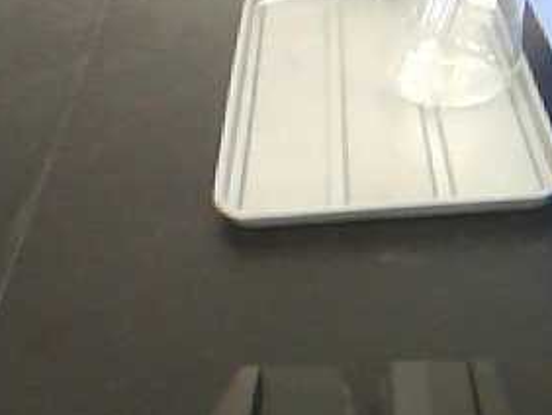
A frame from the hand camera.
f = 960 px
(1) Can you tell if the spot at pixel (527,173) is more than 19cm away from the camera?
Solution: Yes.
(2) how far away is the spot at pixel (376,188) from the camera in this shot
Report lengths in centimeters. No need to be exact. Number only.
Solution: 40
(3) Next, the distance between the spot at pixel (449,243) and the spot at pixel (14,271). Report lengths in centimeters. No need to be exact. Number only.
Solution: 17
(4) Depth of the spot at pixel (136,237) from the viewer (centimeters)? No need to be exact. Number only.
Solution: 40
(5) How far off is the spot at pixel (14,271) from whoever took this picture (centimeters)? No need to be exact. Number only.
Solution: 39
